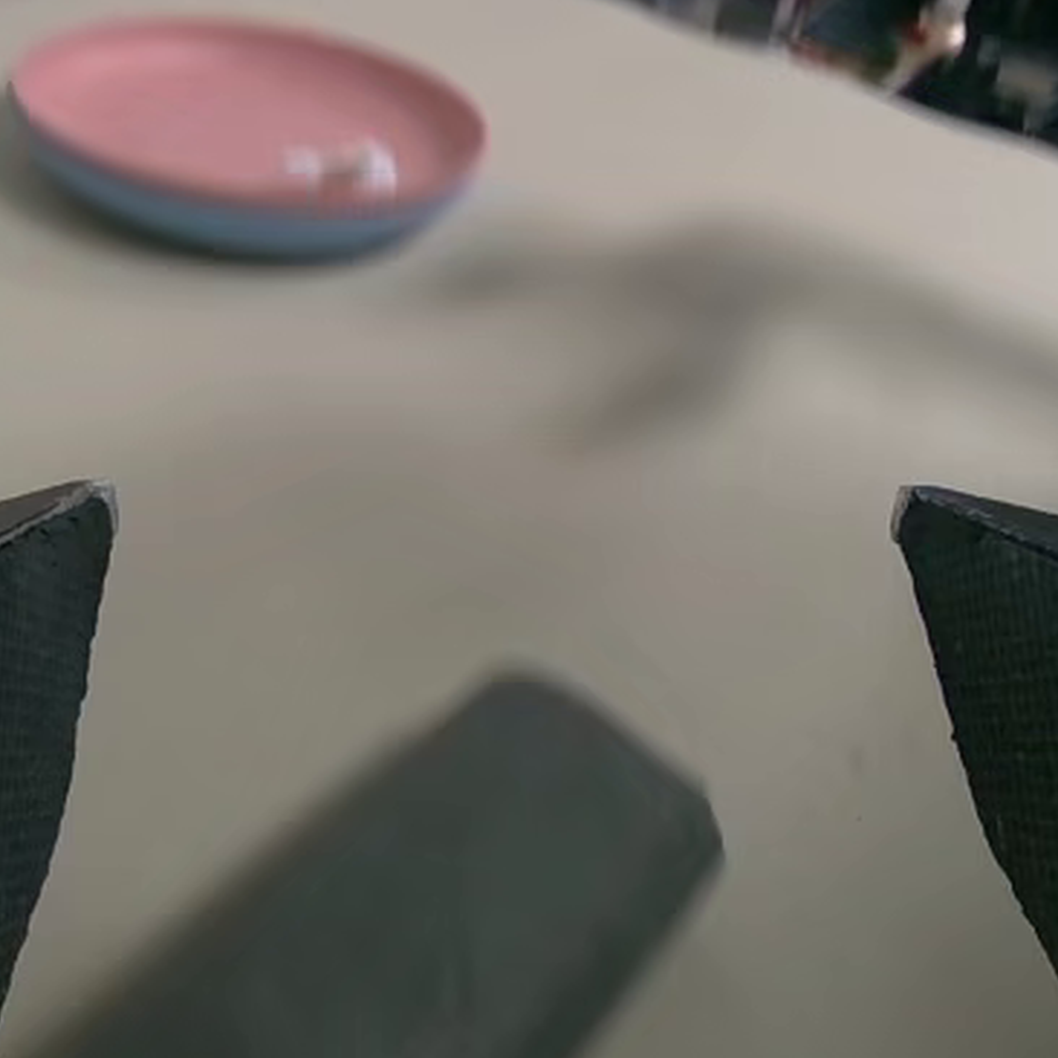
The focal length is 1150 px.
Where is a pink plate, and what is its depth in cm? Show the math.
Position in the image: (189, 108)
Opposite edges: (12, 81), (482, 148)
Span in the image = sqrt((482 - 12)^2 + (148 - 81)^2) = 475 px
Actual span: about 18.5 cm
Distance from the camera = focal length * actual span / span in the image = 1150 * 18.5 / 475 = 44.8 cm
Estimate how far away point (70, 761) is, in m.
0.09
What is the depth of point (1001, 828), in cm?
8.5
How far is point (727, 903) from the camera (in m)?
0.22
